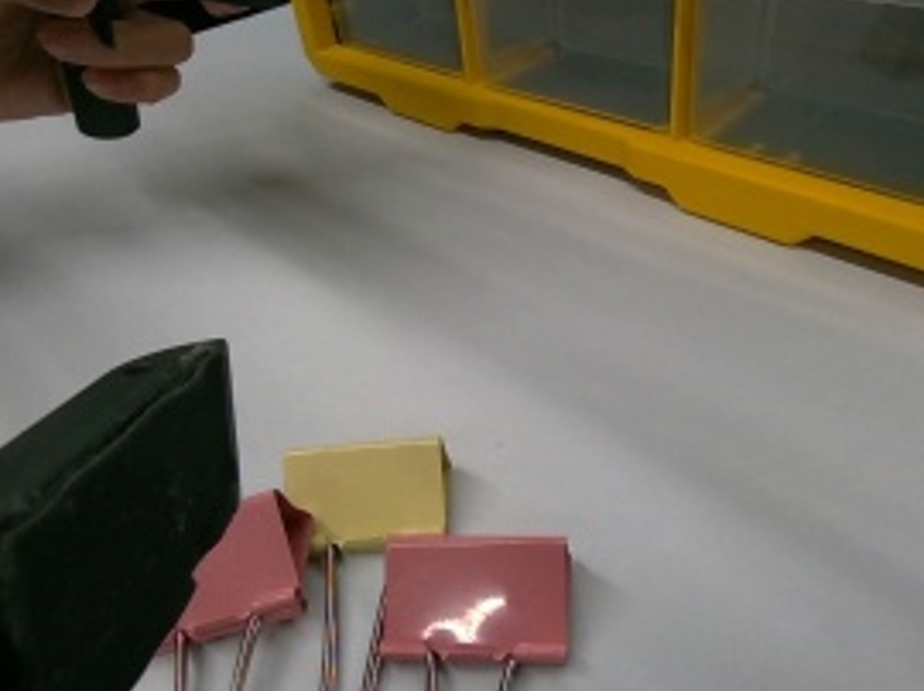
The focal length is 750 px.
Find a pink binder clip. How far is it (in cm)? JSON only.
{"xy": [477, 593], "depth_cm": 16.6}
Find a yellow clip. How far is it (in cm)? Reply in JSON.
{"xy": [371, 487], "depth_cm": 19.0}
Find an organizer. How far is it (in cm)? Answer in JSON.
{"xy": [812, 56], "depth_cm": 25.3}
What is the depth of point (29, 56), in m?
0.291
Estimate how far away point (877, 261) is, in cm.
26.7
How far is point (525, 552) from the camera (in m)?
0.169
